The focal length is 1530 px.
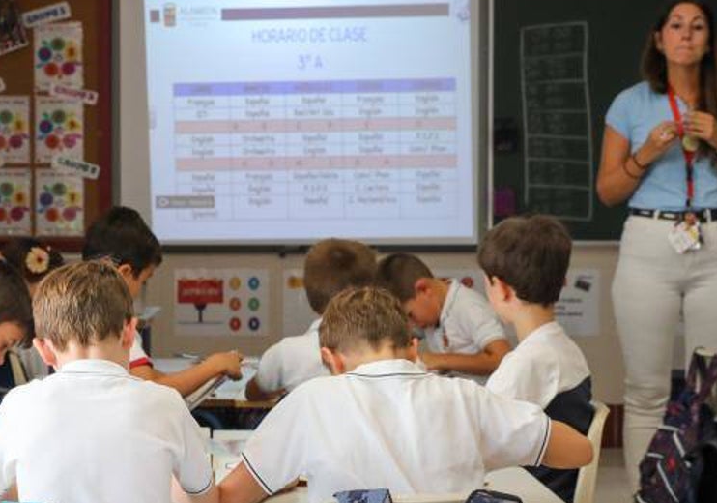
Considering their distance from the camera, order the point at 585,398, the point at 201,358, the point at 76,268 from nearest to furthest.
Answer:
the point at 76,268 < the point at 585,398 < the point at 201,358

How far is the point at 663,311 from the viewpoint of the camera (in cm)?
526

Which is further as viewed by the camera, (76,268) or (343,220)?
(343,220)

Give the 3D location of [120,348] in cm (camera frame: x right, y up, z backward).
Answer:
(-46, -19, -300)

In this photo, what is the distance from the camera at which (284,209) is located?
6.93m

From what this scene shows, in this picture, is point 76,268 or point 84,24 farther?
point 84,24

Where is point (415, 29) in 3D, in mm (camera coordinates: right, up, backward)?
(251, 983, -6826)

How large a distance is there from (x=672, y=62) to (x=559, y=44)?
5.20ft

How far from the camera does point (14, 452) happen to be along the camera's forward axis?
2743 millimetres

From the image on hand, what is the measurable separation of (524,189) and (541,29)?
709mm

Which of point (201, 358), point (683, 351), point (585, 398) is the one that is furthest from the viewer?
point (683, 351)

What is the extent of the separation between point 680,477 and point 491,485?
2.81ft

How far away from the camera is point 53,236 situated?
22.7 feet

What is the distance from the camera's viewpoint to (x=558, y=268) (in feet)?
12.8

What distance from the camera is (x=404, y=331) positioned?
307 centimetres

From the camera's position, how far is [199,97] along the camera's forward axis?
272 inches

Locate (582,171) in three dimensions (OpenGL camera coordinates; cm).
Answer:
(100, 36, -685)

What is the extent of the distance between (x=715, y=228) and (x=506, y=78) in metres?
1.81

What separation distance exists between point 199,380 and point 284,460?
1097 mm

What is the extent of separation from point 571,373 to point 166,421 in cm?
125

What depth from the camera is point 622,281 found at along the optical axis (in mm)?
5339

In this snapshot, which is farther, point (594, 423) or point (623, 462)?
point (623, 462)

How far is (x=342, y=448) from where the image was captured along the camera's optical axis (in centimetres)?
286
